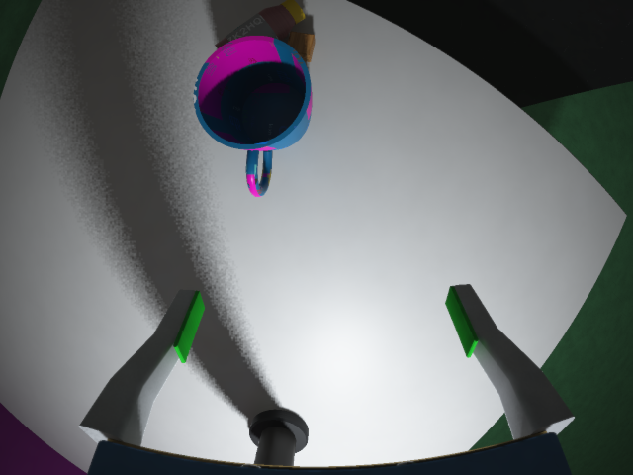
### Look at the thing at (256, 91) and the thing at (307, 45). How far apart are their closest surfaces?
roughly 1.0 inches

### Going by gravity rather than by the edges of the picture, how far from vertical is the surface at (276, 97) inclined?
roughly 90°

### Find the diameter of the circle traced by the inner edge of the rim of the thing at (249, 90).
roughly 3.4 inches

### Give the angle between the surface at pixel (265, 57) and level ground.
roughly 88°

